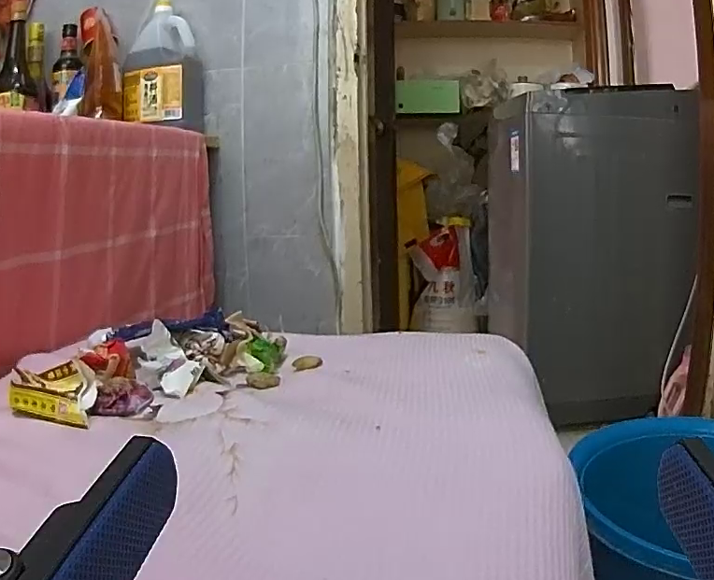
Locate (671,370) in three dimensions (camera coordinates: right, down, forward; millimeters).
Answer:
(790, 210, 1291)

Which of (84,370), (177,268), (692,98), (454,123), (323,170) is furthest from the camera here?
(454,123)

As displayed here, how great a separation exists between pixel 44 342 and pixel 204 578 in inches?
16.69

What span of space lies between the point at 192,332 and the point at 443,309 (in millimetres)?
1448

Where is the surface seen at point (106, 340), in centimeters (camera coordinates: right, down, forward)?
(-22.7, 4.6, 48.3)

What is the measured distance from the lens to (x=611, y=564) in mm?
338

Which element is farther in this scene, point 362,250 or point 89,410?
point 362,250

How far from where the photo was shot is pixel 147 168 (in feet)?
2.321

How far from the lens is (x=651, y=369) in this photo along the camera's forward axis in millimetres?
1314

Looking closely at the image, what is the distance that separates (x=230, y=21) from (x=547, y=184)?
0.777 metres

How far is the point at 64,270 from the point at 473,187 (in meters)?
1.531

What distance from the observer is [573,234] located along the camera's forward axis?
1.270 m

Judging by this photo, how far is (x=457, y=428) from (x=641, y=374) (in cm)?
118.1

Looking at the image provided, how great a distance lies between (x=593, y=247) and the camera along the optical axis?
127.1 centimetres

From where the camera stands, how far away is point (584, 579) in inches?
9.46

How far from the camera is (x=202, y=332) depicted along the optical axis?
19.37 inches

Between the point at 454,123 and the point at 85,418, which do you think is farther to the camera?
the point at 454,123

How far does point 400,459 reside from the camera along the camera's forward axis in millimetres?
310

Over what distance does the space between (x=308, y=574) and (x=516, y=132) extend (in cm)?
129.4

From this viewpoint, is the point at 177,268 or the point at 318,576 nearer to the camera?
the point at 318,576

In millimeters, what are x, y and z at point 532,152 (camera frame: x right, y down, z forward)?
(396, -313, 1239)

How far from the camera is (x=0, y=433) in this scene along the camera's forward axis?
325 mm

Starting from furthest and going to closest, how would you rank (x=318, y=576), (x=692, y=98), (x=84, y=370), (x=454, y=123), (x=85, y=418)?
(x=454, y=123) > (x=692, y=98) > (x=84, y=370) > (x=85, y=418) > (x=318, y=576)
